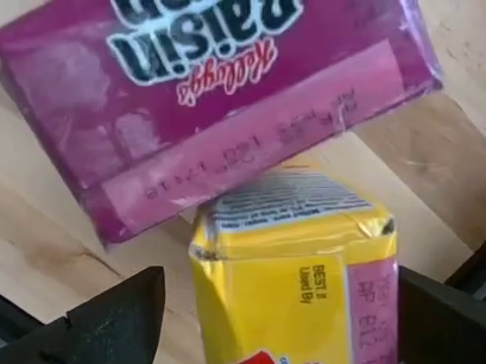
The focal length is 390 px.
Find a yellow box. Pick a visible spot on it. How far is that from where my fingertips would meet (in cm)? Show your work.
Where the fingertips would meet: pixel (278, 280), depth ≈ 10.9 cm
Yellow box: pixel (294, 248), depth ≈ 7.3 cm
Forward = object depth - fingertip depth = 7.3 - 10.9 = -3.6 cm
Right of the fingertips ≈ -0.1 cm
Down from the fingertips ≈ -1.2 cm
Straight-line distance = sqrt(forward^2 + right^2 + down^2) = sqrt((-3.6)^2 + (-0.1)^2 + (-1.2)^2) = 3.8 cm
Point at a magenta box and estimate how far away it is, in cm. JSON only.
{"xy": [175, 93], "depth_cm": 6.3}
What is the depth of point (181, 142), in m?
0.07
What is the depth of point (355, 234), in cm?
7.4
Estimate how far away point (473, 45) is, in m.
0.18
